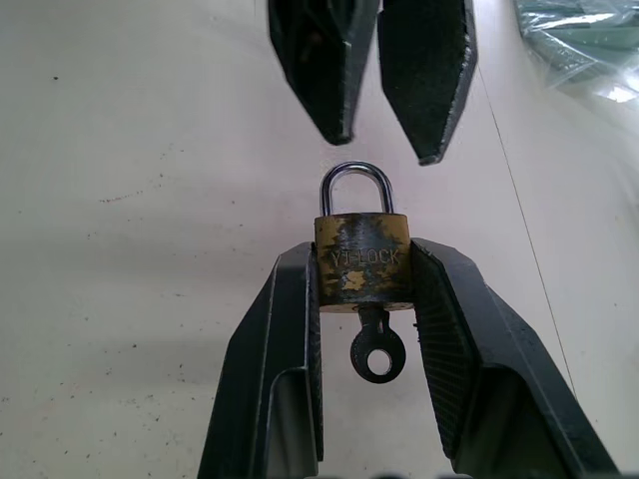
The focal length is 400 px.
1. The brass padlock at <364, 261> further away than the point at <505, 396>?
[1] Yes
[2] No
[1]
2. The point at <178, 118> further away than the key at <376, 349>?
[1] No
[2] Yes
[2]
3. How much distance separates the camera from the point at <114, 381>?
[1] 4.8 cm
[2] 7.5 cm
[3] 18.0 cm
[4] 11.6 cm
[4]
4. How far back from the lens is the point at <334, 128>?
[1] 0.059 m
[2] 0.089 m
[2]
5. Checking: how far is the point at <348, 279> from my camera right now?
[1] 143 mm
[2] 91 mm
[2]
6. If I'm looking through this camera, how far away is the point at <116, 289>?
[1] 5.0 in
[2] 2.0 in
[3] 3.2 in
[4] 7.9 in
[1]
